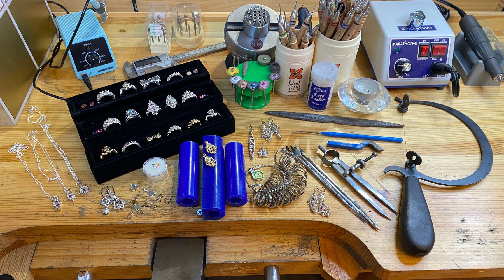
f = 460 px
Say the depth of the silver chain necklace at x=58, y=148. No need to be exact. Tell me briefly.
0.60 m or so.

Guess how far the blue handled tool at x=356, y=136 is from the lens. No need to be exact. Tell me briefly.
I'd say 0.62 m.

The blue wax tube at x=213, y=180 or the point at x=431, y=104, which one's closer? Tell me briefly.
The closer one is the blue wax tube at x=213, y=180.

i need the depth for the point at x=316, y=165
No need to be exact. Tell me briefly.
It's 0.59 m away.

